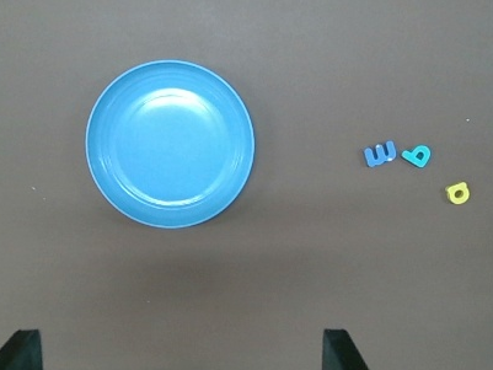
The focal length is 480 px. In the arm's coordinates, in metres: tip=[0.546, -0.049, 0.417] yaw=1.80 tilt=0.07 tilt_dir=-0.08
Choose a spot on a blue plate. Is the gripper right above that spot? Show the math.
Blue plate: at (170, 133)
Where the gripper would land: (212, 159)
Error right in the image ≈ -0.050 m
Error up in the image ≈ 0.031 m
Image right, in the arm's axes = (cos(yaw), sin(yaw)) = (cos(1.80), sin(1.80)) = (-0.227, 0.974)
Image up, in the arm's axes = (-sin(yaw), cos(yaw)) = (-0.974, -0.227)
Move = error right · image right + error up · image up = -0.050 · (-0.227, 0.974) + 0.031 · (-0.974, -0.227) = (-0.019, -0.056) m
Goal = tip + move = (0.546, -0.049) + (-0.019, -0.056) = (0.527, -0.105) m
Distance to move = √((-0.019)² + (-0.056)²) = 0.059 m
Lined up (within 0.02 m)? 0.059 ≥ 0.02, so no
